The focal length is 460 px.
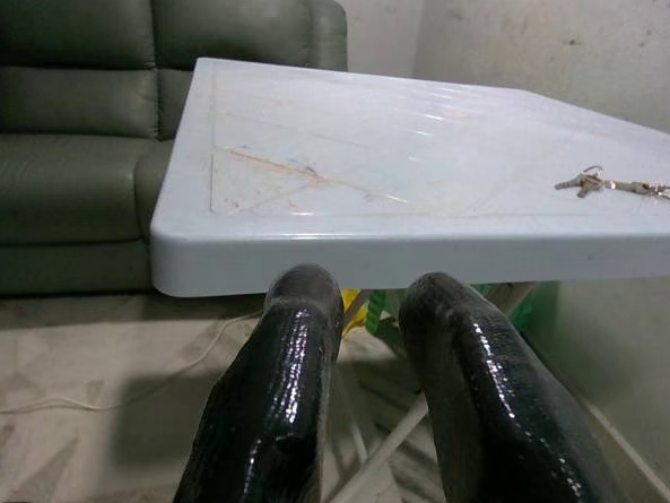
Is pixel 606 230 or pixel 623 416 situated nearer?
pixel 606 230

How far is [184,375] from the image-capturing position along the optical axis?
1.081 m

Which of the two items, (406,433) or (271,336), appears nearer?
(271,336)

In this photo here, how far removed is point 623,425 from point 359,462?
1.832 feet

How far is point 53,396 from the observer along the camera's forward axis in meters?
0.998

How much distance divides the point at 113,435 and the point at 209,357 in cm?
27.5

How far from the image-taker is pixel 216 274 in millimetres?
291

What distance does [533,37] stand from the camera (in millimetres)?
1217

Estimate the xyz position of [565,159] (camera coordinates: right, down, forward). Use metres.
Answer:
(0.267, -0.107, 0.528)

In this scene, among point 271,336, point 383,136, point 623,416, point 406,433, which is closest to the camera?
point 271,336

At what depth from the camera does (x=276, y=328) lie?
0.072 meters

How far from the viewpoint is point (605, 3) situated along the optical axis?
1.002m

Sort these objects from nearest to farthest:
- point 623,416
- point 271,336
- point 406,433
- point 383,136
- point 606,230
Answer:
point 271,336
point 606,230
point 383,136
point 406,433
point 623,416

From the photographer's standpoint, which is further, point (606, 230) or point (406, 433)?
point (406, 433)

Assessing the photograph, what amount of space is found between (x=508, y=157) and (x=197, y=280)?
382 millimetres

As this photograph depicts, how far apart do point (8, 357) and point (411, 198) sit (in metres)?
1.130

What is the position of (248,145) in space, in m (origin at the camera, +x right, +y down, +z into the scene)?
(-0.084, -0.103, 0.444)

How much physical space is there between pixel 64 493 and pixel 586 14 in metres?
1.474

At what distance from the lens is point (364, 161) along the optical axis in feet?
1.449

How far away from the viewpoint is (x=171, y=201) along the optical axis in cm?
31.6

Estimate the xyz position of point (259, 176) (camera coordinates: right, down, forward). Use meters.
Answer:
(-0.061, -0.061, 0.374)

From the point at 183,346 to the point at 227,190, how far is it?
91.7 centimetres

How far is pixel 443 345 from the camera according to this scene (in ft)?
0.252
